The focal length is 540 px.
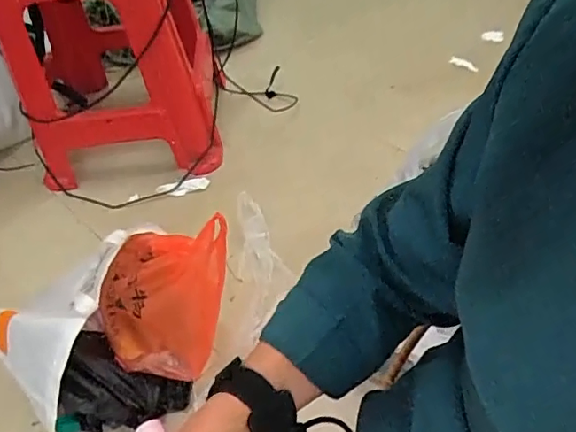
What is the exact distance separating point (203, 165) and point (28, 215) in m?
0.40

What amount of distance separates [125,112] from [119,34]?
0.779ft

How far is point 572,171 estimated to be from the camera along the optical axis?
0.24 metres

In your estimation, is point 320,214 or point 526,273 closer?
point 526,273

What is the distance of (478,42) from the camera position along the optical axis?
1395mm

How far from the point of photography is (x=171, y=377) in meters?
0.79

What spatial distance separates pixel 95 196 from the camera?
1.21 meters

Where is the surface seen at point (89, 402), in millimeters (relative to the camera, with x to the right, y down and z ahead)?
(-281, 263, 763)

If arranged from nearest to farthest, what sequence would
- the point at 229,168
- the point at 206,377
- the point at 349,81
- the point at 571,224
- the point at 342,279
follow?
the point at 571,224
the point at 342,279
the point at 206,377
the point at 229,168
the point at 349,81

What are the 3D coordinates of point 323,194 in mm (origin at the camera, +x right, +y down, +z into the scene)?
(84, -52, 1292)

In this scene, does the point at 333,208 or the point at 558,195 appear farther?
the point at 333,208

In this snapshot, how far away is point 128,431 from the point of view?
0.82 metres

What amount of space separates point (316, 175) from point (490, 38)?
0.61m

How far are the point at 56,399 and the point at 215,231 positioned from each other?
34.3 centimetres

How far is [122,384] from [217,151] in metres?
0.56

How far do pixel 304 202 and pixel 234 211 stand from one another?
0.598ft

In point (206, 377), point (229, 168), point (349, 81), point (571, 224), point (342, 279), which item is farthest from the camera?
point (349, 81)

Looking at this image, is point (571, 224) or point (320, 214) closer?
point (571, 224)

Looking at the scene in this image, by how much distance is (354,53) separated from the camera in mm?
1402

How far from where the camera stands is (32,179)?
4.174 feet

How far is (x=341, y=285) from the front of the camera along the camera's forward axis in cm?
38.3

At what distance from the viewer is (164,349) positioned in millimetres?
795

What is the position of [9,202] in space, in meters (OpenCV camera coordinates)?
(-0.631, -0.031, 1.224)
